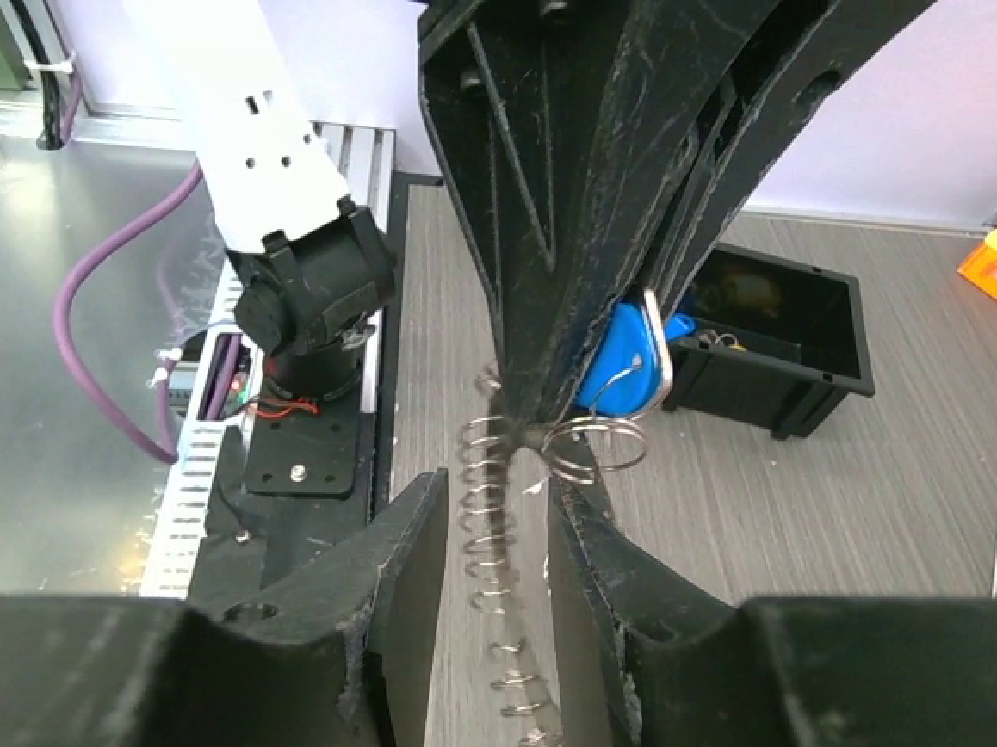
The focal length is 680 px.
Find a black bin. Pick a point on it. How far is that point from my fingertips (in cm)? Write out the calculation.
Where the fingertips would meet: at (494, 494), depth ~ 14.9 cm
Black bin: at (792, 317), depth ~ 56.0 cm
Ahead = object depth - fingertip depth = 56.0 - 14.9 = 41.1 cm
Right of the fingertips ~ 24.1 cm
Down from the fingertips ~ -9.7 cm
Distance = sqrt(ahead**2 + right**2 + down**2) = sqrt(41.1**2 + 24.1**2 + (-9.7)**2) = 48.6 cm
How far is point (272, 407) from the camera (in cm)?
46.5
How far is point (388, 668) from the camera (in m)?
0.079
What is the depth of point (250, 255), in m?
0.361
